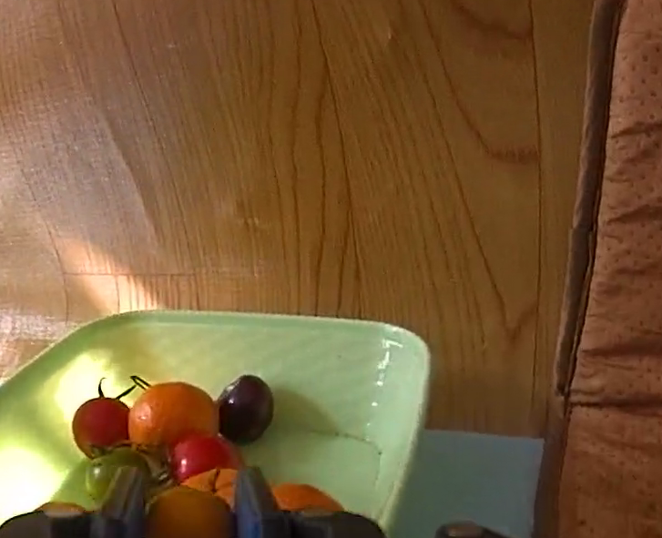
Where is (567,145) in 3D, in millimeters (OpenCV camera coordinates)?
(105, -54, 281)

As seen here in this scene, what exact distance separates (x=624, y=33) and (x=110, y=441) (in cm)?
27.7

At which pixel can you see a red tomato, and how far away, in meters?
[100, 421], 0.285 meters

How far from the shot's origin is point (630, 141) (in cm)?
25.8

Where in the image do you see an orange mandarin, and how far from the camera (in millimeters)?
(171, 415), 271 millimeters

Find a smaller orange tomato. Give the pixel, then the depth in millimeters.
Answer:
[188, 526], 128 millimeters

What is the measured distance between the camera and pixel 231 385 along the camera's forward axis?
0.30 metres

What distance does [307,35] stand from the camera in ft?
0.92

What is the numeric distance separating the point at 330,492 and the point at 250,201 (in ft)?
0.48

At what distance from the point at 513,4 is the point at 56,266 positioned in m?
0.29

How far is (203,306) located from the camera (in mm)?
369

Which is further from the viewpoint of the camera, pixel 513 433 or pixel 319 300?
pixel 319 300

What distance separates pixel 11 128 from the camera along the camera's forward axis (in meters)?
0.34

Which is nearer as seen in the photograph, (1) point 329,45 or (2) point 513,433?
(1) point 329,45

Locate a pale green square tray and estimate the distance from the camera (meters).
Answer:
(347, 367), 0.303 meters

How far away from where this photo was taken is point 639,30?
237 millimetres

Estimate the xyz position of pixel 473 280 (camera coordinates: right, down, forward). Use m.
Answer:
(0.069, 0.005, 0.323)

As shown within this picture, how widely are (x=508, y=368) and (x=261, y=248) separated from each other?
139mm

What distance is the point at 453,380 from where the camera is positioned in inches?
13.28

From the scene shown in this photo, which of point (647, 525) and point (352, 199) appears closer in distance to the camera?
point (647, 525)

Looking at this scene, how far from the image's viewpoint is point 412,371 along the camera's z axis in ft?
0.91
